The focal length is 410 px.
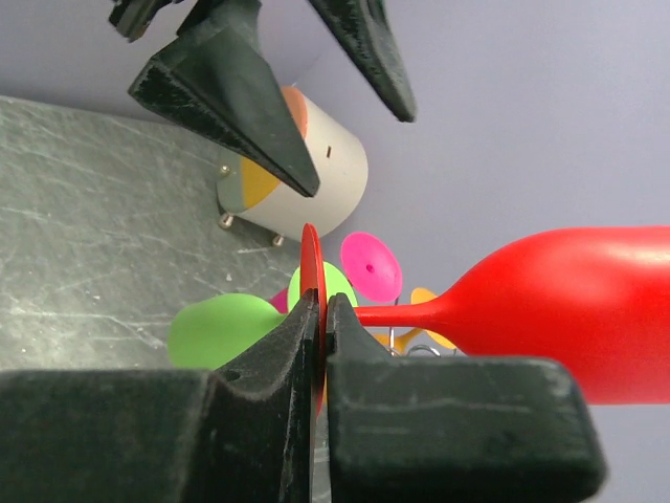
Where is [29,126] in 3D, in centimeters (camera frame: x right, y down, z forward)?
(-43.8, -17.1, 57.0)

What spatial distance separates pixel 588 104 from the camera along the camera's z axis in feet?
2.068

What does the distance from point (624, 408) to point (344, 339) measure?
0.744m

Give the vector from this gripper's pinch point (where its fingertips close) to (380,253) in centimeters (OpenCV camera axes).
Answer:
(4.1, -1.2, 26.3)

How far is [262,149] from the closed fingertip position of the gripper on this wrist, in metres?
0.063

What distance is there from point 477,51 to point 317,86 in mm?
339

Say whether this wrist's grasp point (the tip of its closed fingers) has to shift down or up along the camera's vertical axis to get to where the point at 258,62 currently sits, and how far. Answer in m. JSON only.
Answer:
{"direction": "up", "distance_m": 0.090}

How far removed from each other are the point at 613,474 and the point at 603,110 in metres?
0.580

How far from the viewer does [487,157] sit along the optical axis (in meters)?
0.721

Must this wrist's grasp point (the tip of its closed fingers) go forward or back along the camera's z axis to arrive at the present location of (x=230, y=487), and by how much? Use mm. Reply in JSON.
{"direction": "back", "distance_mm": 112}

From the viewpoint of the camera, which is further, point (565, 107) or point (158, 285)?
point (565, 107)

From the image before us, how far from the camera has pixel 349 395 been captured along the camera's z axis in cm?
3.3

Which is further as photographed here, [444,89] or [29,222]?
[444,89]

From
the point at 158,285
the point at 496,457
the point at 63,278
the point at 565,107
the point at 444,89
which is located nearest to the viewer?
the point at 496,457

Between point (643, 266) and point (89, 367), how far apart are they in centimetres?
53.8

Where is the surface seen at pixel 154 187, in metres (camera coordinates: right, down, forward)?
(-0.314, -0.102, 0.682)

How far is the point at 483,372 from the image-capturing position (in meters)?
0.034

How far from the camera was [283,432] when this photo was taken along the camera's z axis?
2.00 inches

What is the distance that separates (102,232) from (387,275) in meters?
0.420

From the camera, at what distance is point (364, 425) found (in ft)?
0.102

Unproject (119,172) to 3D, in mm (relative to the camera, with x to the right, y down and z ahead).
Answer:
(-352, -120, 645)

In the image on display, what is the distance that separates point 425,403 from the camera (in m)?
0.032

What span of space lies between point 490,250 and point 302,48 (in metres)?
0.541

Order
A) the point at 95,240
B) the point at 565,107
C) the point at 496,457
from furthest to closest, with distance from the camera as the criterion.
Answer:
the point at 565,107 > the point at 95,240 > the point at 496,457

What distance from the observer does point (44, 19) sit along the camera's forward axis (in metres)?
0.528

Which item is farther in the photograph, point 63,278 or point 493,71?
point 493,71

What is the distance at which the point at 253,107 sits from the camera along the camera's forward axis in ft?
0.509
